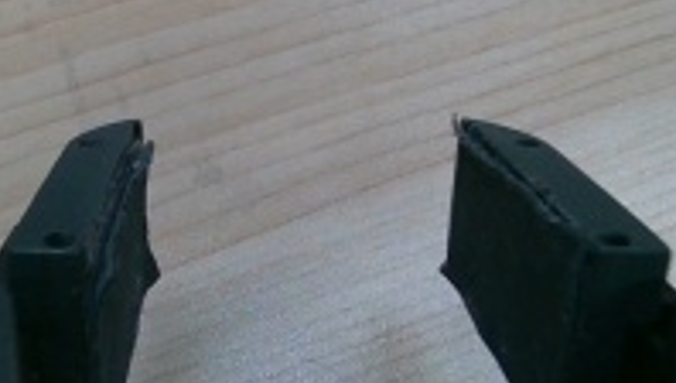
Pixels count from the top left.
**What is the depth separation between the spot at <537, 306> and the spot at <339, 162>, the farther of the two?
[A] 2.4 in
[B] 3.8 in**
[A] 2.4 in

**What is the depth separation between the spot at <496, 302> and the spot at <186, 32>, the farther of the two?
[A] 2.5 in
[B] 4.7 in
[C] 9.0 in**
[A] 2.5 in

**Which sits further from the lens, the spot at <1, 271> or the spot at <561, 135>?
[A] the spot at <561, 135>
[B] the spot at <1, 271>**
[A] the spot at <561, 135>

